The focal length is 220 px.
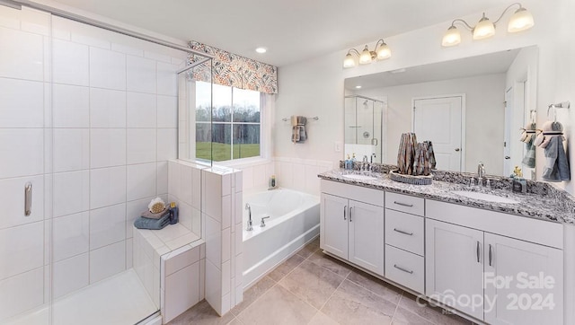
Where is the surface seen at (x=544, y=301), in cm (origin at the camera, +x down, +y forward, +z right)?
(78, 126, 145)

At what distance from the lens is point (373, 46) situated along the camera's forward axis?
8.07 ft

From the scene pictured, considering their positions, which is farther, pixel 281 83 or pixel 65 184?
pixel 281 83

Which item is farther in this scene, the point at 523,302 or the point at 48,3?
the point at 48,3

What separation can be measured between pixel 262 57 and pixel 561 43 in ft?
8.84

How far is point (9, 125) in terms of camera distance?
5.07 feet

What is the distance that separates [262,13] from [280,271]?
2.33m

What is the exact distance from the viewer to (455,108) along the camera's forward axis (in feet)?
6.67

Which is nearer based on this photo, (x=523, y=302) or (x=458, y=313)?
(x=523, y=302)

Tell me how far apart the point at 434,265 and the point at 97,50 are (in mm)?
3192

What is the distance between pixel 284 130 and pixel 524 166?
2594mm

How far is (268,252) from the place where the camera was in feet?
7.10

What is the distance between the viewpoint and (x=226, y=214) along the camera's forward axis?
5.41ft

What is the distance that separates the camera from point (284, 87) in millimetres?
3367

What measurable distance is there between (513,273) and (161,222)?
8.42 feet

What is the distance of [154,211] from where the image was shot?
206 centimetres

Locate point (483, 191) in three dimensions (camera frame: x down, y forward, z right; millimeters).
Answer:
(231, 1771, 1553)

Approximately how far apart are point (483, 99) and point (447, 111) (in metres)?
0.26

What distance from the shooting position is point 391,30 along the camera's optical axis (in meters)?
2.20

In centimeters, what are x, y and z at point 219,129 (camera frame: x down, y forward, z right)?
(-40, 273, -83)

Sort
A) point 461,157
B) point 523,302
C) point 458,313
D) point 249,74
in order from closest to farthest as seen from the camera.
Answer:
point 523,302 < point 458,313 < point 461,157 < point 249,74

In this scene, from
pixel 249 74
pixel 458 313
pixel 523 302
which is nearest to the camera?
pixel 523 302

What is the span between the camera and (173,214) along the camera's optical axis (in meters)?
2.09
